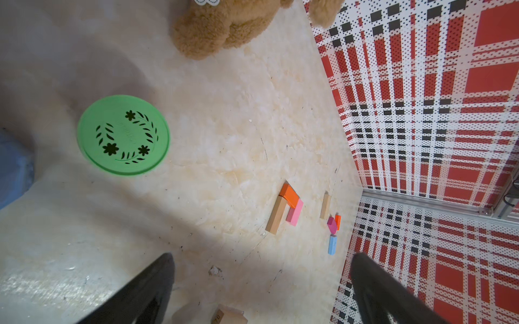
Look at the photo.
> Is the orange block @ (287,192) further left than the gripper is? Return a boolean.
False
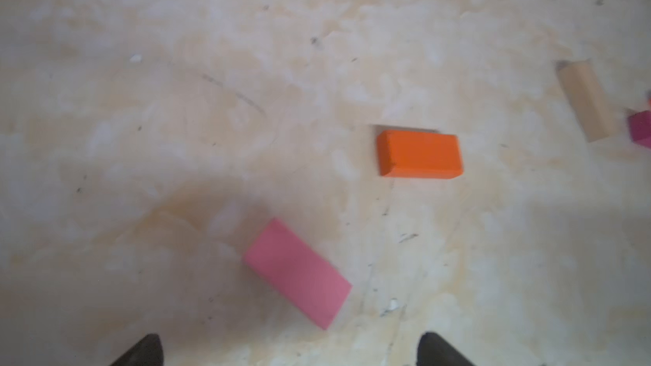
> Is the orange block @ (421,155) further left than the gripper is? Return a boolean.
False
